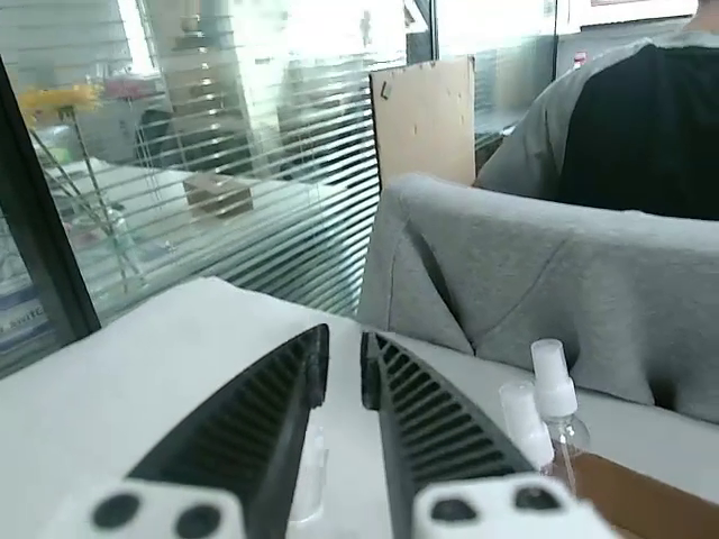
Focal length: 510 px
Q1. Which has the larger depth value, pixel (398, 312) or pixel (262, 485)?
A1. pixel (398, 312)

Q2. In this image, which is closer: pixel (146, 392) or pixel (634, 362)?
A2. pixel (634, 362)

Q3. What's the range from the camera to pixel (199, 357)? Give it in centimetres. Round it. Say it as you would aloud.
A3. sixty-three centimetres

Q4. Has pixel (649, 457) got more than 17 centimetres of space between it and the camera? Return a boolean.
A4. true

